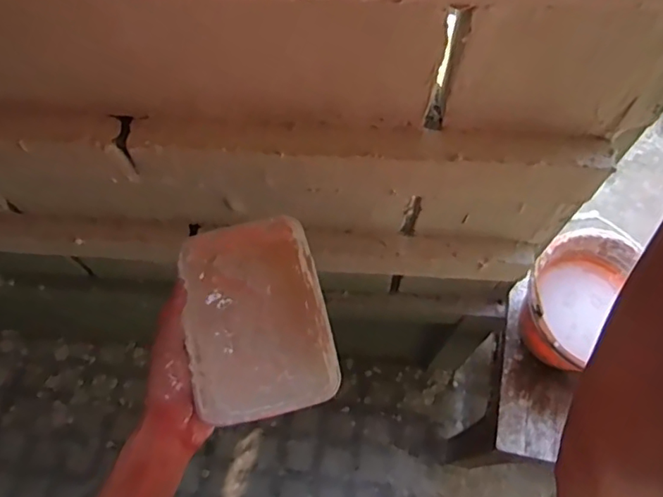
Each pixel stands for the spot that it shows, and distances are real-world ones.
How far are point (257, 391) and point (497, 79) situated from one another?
36.0cm

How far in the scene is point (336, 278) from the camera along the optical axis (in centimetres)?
107.6

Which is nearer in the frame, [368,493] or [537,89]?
[537,89]

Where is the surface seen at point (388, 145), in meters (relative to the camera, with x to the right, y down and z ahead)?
(0.061, -0.109, 0.579)

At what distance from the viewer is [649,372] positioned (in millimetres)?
312

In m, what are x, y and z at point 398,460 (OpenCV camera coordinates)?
(0.182, 0.577, 1.484)

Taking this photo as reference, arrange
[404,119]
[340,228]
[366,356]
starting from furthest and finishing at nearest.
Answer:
[366,356]
[340,228]
[404,119]

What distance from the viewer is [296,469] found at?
146.9cm

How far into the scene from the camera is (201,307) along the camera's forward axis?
469 millimetres

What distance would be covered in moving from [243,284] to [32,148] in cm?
32.2

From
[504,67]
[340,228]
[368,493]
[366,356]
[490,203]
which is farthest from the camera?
[366,356]

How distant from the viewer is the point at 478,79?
519 millimetres

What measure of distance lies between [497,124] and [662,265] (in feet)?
0.969

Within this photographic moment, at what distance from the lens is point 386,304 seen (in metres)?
1.106

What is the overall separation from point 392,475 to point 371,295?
0.648 meters

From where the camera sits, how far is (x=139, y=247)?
89.6 centimetres

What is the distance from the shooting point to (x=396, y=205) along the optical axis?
2.523ft

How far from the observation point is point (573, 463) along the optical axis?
345 millimetres

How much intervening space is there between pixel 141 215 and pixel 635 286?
712 millimetres

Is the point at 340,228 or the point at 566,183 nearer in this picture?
the point at 566,183

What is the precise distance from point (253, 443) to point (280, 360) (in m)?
1.118

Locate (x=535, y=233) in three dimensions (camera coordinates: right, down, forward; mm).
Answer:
(299, -22, 802)

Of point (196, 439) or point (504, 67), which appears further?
point (504, 67)
